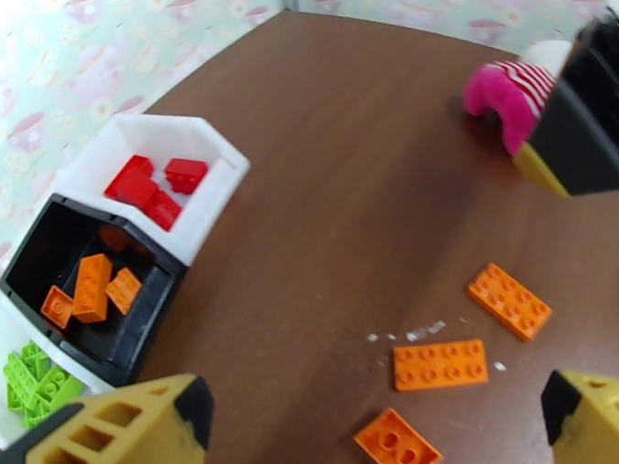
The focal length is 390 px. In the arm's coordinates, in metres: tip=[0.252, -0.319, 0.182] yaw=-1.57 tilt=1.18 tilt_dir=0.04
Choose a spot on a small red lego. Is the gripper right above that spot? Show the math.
Small red lego: pixel (183, 173)
Where the gripper would land: (396, 454)
Error right in the picture ~ -0.192 m
Error up in the picture ~ 0.236 m
Picture right, in the arm's axes = (cos(yaw), sin(yaw)) = (cos(-1.57), sin(-1.57)) = (0.001, -1.000)
Picture up, in the arm's axes = (-sin(yaw), cos(yaw)) = (1.000, 0.001)
Move = error right * picture right + error up * picture up = -0.192 * (0.001, -1.000) + 0.236 * (1.000, 0.001) = (0.236, 0.192) m
New position = tip + move = (0.252, -0.319) + (0.236, 0.192) = (0.488, -0.127) m
Distance to move = sqrt(0.236**2 + 0.192**2) = 0.304 m
Lined up (within 0.02 m)? 0.304 >= 0.02, so no
